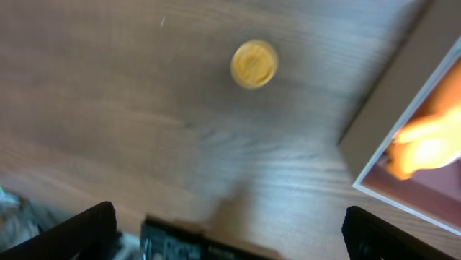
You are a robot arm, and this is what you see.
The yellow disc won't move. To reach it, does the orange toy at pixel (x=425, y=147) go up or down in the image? up
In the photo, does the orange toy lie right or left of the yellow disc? right
